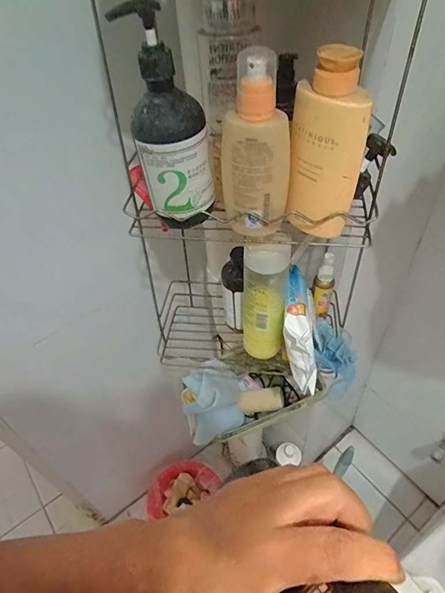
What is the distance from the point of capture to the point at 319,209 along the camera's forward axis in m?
0.400

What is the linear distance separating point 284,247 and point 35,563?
14.81 inches

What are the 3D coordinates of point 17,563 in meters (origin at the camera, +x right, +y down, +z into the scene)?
(-0.144, 0.187, 0.278)

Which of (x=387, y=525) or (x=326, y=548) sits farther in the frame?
(x=387, y=525)

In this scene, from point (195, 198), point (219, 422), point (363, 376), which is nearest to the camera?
point (195, 198)

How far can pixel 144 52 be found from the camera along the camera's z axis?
1.118 feet

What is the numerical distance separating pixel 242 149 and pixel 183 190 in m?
0.080

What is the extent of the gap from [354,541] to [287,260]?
33.4 cm

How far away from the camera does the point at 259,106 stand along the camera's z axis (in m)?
0.338

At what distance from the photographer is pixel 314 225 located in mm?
414

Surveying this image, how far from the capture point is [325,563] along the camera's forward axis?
202 millimetres

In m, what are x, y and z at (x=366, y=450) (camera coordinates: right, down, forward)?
(0.533, 0.571, 1.469)

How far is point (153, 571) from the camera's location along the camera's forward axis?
237mm

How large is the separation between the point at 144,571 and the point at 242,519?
0.222 feet

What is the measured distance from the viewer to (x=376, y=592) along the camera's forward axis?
0.656ft

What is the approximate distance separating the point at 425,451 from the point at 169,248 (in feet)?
3.291

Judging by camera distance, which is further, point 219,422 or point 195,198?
point 219,422

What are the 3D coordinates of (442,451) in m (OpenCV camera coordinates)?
(0.599, 0.422, 1.081)

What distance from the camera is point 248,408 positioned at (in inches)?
33.01

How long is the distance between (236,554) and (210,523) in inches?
1.19

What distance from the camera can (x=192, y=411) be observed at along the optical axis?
2.426ft

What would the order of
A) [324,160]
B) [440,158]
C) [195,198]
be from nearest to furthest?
1. [324,160]
2. [195,198]
3. [440,158]

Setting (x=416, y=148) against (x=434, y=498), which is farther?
(x=434, y=498)
